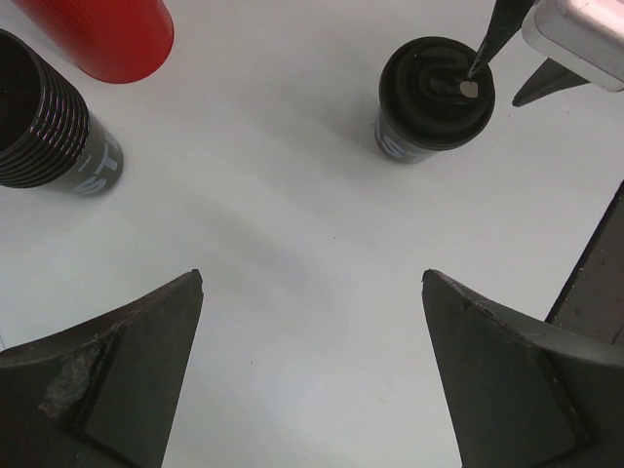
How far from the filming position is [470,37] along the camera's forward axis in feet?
1.306

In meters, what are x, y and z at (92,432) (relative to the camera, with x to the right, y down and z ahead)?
(-0.045, 0.040, 0.077)

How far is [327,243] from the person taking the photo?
1.191 ft

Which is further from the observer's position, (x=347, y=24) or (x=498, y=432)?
(x=347, y=24)

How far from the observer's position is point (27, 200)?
0.351 metres

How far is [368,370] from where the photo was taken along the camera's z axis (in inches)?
13.78

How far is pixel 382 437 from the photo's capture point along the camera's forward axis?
343 millimetres

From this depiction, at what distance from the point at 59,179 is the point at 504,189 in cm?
39.0

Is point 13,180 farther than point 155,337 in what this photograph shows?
Yes

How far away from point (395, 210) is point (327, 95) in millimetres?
134

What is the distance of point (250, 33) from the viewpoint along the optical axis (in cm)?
38.5

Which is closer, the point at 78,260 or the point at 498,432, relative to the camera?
the point at 498,432

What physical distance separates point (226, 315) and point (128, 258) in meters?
0.105

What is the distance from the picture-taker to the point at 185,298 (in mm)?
131

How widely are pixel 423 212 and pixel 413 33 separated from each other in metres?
0.190

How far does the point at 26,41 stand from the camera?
373mm

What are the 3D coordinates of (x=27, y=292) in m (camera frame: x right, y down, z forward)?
(-0.260, 0.050, 0.341)

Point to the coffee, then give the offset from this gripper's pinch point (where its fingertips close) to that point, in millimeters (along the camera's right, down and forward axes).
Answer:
[429, 107], offset (85, -112, 126)
